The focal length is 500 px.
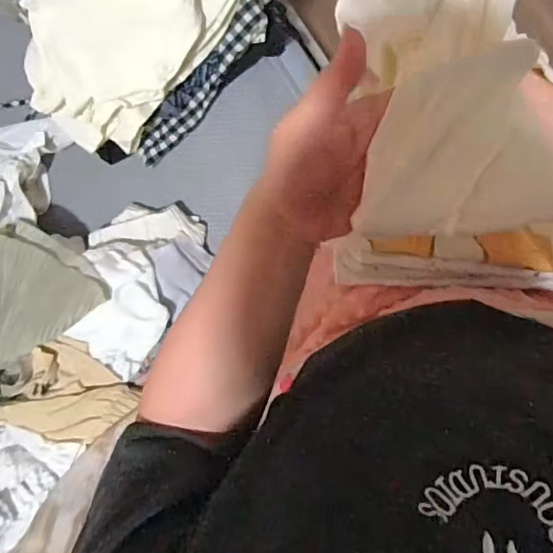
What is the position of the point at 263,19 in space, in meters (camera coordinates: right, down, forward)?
(-0.016, -0.303, 0.537)

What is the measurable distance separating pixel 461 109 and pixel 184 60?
36.6cm

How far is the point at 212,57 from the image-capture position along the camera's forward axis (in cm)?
54.5

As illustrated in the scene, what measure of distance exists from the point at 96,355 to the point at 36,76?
0.313 meters

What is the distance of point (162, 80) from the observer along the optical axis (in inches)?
20.04

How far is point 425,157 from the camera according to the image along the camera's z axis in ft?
0.772

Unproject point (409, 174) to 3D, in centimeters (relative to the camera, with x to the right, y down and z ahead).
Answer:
(6.5, -5.2, 23.9)

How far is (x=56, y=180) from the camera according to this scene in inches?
25.87

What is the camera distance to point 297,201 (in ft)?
0.900

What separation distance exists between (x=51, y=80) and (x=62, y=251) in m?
0.189

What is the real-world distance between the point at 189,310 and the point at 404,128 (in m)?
0.201

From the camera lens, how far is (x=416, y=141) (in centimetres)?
23.5

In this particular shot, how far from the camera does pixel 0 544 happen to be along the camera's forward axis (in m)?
0.589

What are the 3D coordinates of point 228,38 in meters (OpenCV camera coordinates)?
(-0.055, -0.279, 0.537)

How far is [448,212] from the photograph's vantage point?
9.38 inches

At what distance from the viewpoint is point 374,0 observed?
40.4cm
